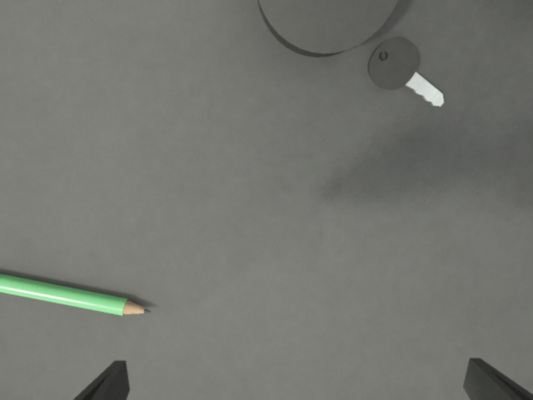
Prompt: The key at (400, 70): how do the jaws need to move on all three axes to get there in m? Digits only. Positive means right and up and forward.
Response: (0.052, 0.079, 0.086)

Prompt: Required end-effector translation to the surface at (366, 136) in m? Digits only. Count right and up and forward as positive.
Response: (0.041, 0.050, 0.091)

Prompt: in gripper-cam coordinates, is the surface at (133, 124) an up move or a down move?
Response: up

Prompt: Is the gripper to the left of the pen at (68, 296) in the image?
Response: no

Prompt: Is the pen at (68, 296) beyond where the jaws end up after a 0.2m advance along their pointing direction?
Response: no

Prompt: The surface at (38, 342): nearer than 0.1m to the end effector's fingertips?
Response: no

